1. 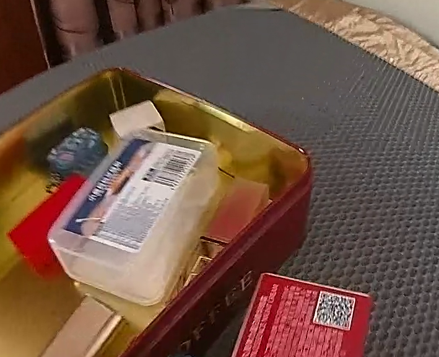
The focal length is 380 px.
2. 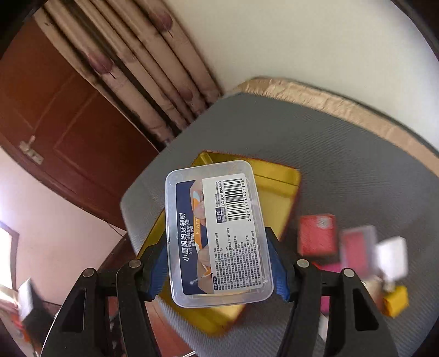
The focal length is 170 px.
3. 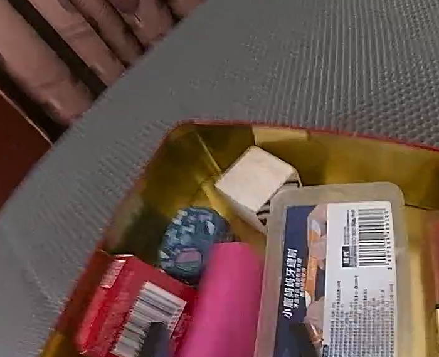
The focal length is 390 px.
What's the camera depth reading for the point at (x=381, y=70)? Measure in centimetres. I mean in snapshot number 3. About 24.6 cm.
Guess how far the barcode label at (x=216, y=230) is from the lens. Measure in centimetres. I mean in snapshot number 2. About 9.4 cm.
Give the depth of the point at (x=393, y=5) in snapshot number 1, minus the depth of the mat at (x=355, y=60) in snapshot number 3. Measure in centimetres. 17.2 cm.
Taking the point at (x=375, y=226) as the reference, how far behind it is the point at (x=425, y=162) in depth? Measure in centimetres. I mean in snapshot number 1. About 3.6 cm.
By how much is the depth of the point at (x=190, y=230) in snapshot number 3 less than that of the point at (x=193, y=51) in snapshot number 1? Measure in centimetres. 20.9 cm.
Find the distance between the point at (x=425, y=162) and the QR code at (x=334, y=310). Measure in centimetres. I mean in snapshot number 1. About 17.2 cm.
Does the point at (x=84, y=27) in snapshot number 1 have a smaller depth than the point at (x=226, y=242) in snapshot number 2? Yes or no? No.
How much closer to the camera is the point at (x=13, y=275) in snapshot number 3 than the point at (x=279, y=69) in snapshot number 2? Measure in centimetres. 11.5 cm.
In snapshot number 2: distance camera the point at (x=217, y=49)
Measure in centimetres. About 47.8 cm.
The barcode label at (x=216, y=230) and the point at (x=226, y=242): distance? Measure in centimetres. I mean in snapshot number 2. About 0.9 cm.
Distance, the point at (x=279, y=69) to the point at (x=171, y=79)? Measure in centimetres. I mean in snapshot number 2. About 43.8 cm.
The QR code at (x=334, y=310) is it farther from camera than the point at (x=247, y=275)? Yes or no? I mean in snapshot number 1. No.
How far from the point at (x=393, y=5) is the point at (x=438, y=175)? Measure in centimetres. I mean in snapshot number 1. About 30.9 cm.
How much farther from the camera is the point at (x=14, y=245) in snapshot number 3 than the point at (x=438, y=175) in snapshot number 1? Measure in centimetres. 5.6 cm.
